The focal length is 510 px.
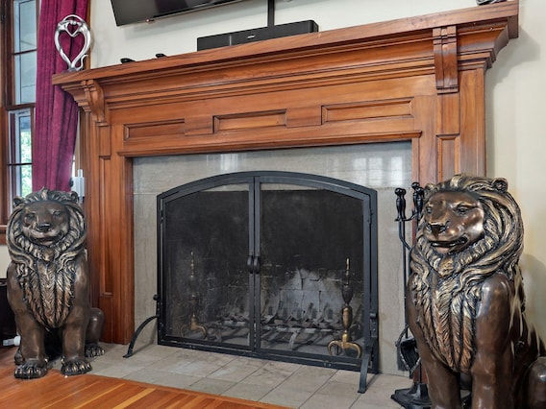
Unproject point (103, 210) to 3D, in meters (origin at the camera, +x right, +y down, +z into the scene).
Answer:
(-1.03, 0.04, 3.09)

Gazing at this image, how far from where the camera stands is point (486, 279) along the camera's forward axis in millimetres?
1749

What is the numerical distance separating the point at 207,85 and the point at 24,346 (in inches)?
64.5

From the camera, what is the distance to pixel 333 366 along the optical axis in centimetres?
260

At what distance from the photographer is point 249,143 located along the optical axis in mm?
2709

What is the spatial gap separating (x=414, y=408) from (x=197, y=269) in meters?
1.42

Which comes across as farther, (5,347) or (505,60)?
(5,347)

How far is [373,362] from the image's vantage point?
2.53m

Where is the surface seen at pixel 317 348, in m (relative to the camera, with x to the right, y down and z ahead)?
(0.23, 0.76, 2.70)

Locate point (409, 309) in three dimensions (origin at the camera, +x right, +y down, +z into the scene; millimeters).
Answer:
(502, 389, 1904)

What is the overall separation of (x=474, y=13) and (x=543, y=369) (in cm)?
139

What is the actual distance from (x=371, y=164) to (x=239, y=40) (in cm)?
93

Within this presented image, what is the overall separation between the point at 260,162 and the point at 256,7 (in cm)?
86

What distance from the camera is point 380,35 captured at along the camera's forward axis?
7.44 ft

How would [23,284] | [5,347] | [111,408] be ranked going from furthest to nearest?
1. [5,347]
2. [23,284]
3. [111,408]

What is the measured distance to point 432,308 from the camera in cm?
181

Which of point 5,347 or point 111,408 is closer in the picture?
point 111,408

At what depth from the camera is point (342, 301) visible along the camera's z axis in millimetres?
2648

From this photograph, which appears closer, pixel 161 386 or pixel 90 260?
pixel 161 386

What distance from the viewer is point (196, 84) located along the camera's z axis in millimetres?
2780

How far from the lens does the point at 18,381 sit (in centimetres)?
244

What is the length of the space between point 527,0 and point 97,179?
2472mm

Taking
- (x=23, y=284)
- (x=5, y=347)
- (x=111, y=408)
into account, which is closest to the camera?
(x=111, y=408)
